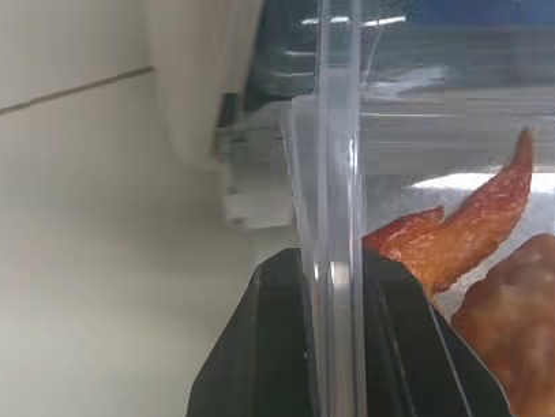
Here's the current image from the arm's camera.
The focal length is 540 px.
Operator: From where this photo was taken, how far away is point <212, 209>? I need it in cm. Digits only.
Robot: 18
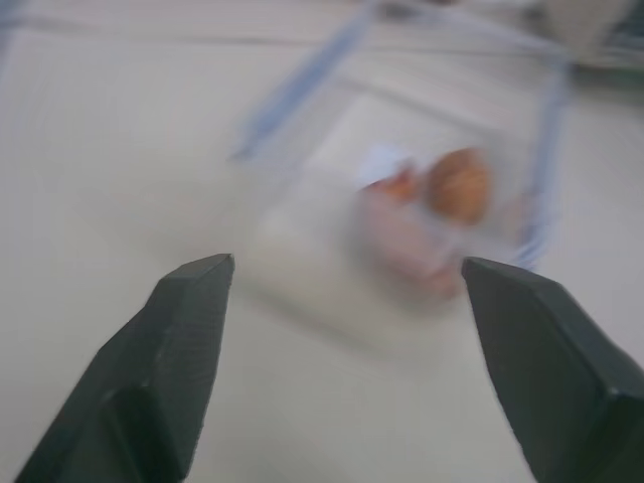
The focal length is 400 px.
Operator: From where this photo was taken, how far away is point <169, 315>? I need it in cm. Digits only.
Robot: 7
